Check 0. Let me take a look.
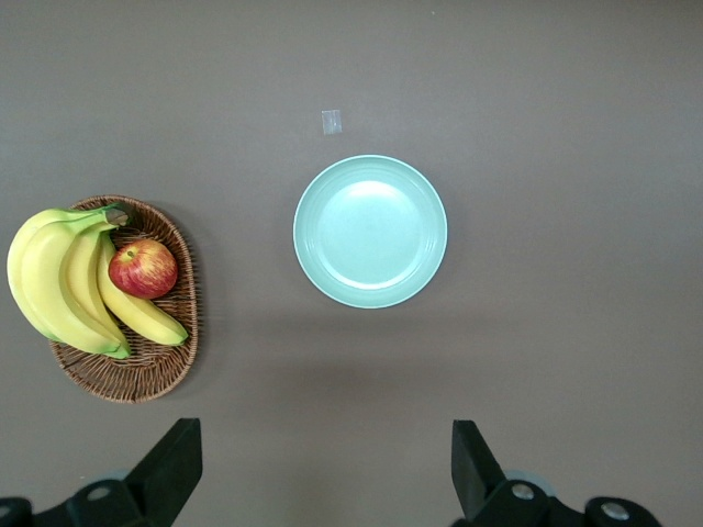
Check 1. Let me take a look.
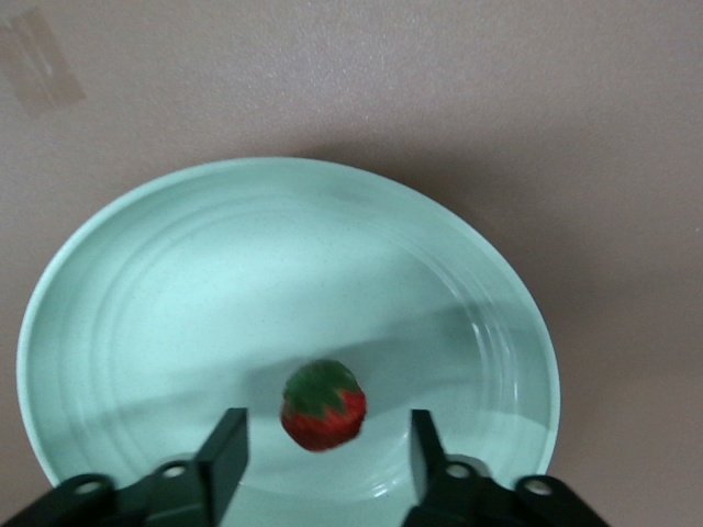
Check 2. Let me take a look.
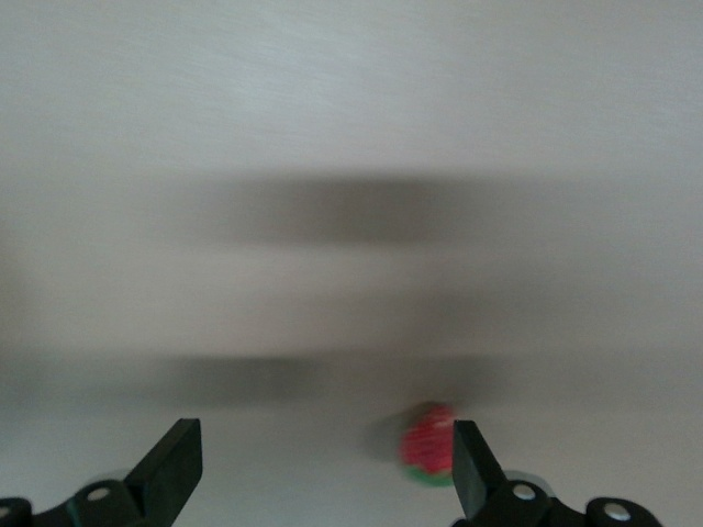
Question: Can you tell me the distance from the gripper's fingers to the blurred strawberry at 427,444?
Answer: 6.5 centimetres

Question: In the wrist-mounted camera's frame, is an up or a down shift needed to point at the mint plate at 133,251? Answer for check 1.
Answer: up

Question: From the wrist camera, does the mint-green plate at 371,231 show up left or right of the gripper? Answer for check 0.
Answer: right

